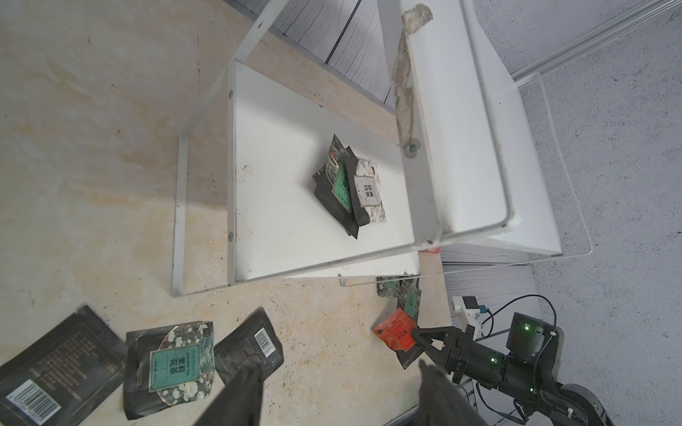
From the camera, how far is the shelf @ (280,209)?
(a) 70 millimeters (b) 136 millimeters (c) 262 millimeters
c
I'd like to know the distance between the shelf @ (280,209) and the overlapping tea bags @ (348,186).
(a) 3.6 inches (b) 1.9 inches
a
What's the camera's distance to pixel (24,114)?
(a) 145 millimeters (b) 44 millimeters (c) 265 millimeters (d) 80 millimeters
c
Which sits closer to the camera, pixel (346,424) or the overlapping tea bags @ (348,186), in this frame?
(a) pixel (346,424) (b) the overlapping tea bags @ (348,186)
b
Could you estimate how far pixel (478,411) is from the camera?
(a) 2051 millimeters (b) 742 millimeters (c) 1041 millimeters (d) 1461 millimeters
b
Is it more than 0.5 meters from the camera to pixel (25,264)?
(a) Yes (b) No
b
